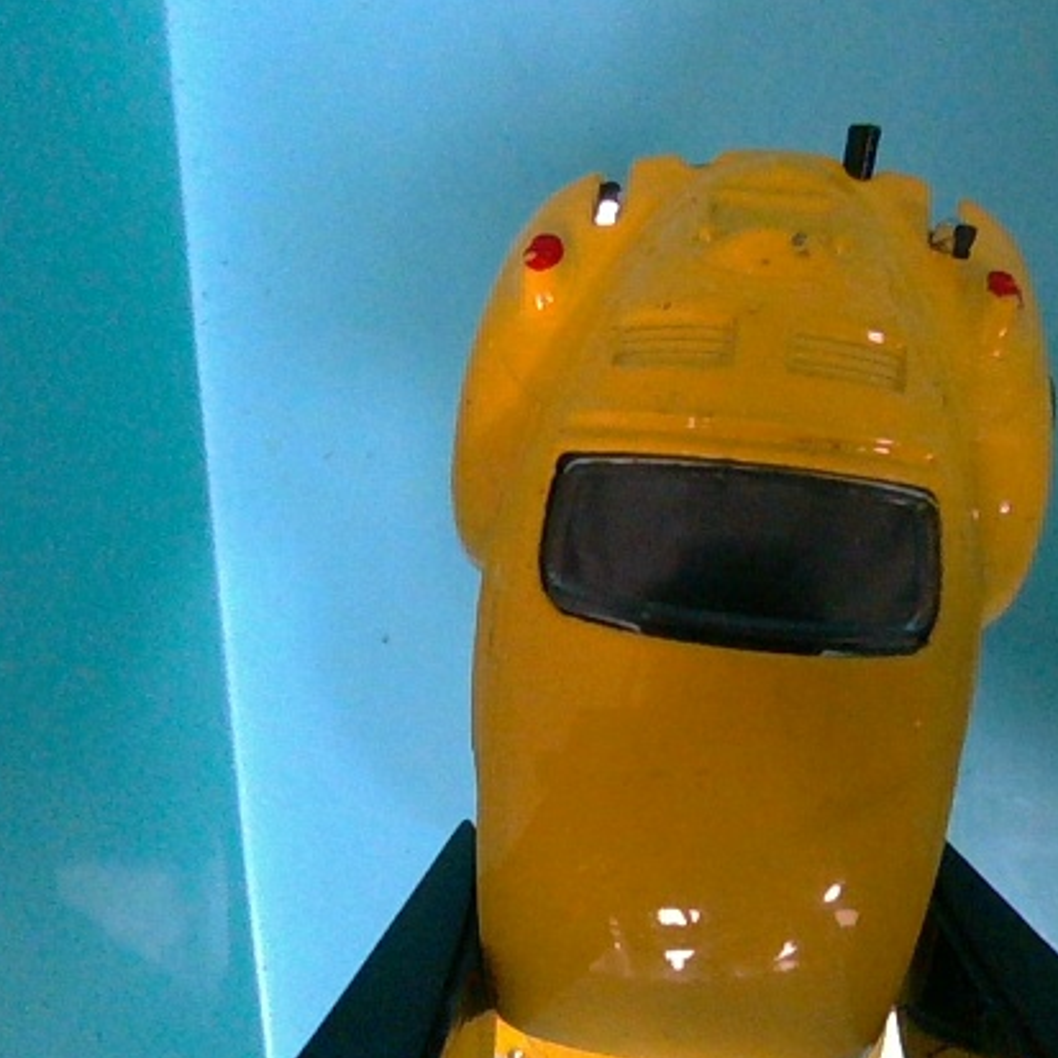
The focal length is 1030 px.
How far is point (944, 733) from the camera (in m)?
0.071
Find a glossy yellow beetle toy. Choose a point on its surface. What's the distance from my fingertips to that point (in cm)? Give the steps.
Where the fingertips would meet: pixel (667, 832), depth ≈ 10.2 cm
Glossy yellow beetle toy: pixel (751, 454), depth ≈ 6.8 cm
Forward = object depth - fingertip depth = 6.8 - 10.2 = -3.4 cm
Right of the fingertips ≈ 0.3 cm
Down from the fingertips ≈ -3.2 cm
Straight-line distance = √(forward² + right² + down²) = √((-3.4)² + 0.3² + (-3.2)²) = 4.7 cm
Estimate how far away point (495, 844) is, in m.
0.076
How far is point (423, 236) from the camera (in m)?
0.144
